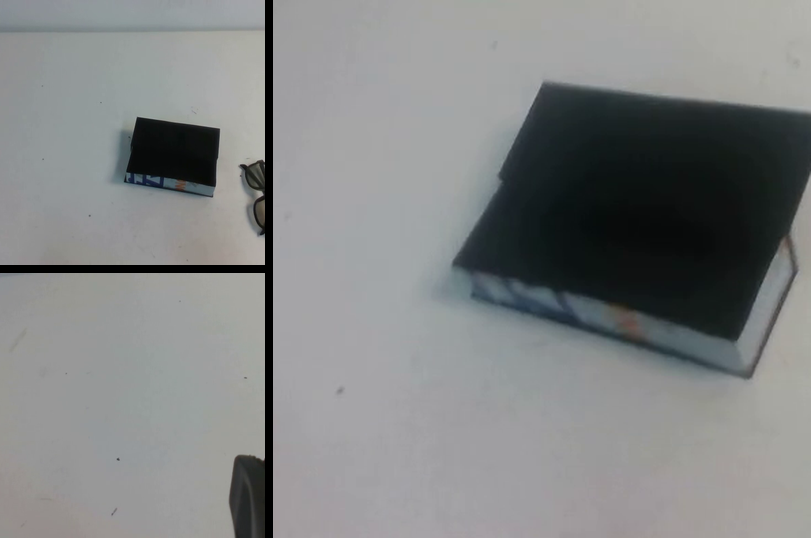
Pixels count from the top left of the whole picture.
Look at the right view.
**Where along the depth axis is the case at (x=653, y=220), counting from the camera?**
I'd estimate 40.5 centimetres.

**The spot at (x=486, y=530) — depth?**
The depth is 39.8 centimetres.

**the camera and the spot at (x=783, y=67) less than 24 centimetres apart? Answer yes or no.**
No

**Check which of the spot at (x=335, y=383) and the spot at (x=610, y=194) is farther from the camera.**
The spot at (x=335, y=383).

